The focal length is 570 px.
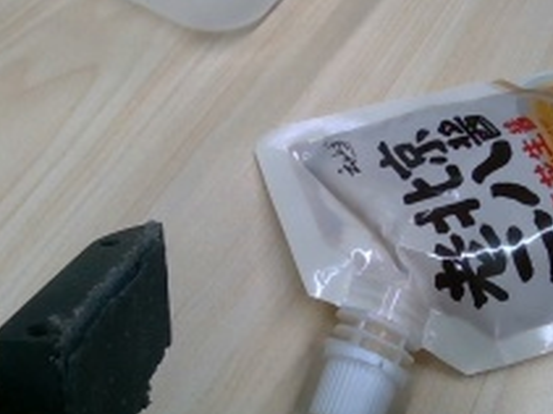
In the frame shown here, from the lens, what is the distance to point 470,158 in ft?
0.515

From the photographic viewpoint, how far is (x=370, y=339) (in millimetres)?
130

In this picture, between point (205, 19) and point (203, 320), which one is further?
point (205, 19)

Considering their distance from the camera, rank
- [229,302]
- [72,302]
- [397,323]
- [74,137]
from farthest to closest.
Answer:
[74,137]
[229,302]
[397,323]
[72,302]

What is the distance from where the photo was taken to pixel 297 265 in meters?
0.147

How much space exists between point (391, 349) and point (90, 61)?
0.137m

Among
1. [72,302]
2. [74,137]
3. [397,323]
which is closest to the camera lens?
[72,302]

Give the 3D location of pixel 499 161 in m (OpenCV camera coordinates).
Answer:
(0.063, -0.013, 0.155)

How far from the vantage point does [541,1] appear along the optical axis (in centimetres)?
21.2

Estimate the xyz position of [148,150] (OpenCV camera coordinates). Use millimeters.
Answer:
(-39, -17, 179)

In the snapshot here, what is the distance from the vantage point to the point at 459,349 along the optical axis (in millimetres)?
141

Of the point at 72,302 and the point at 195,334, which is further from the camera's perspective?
the point at 195,334

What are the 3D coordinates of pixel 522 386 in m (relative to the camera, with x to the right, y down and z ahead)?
(0.064, 0.047, 0.141)

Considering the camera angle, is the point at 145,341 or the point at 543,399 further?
the point at 543,399

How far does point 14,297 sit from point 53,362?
10.2cm

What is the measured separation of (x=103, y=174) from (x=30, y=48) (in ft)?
0.193

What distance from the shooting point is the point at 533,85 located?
0.183 m

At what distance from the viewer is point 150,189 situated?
17.2 cm

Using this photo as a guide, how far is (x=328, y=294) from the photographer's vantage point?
0.141 m

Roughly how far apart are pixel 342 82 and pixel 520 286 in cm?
9.0

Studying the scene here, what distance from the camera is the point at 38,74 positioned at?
0.193 metres

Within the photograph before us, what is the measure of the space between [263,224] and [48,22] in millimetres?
109

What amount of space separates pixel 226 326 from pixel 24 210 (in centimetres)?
6.8
